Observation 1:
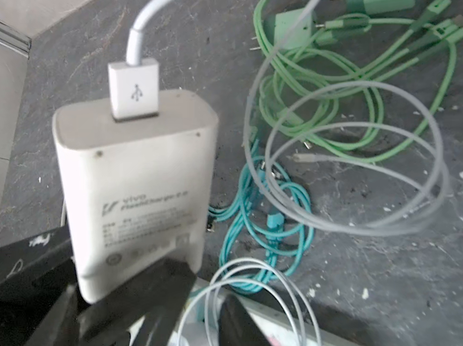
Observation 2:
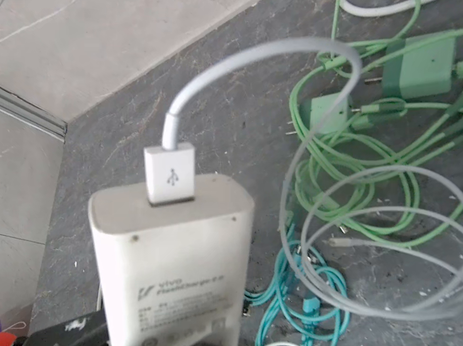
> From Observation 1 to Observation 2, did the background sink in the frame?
Yes
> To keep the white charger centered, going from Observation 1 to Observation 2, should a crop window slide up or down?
Down
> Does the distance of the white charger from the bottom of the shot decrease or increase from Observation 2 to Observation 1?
Increase
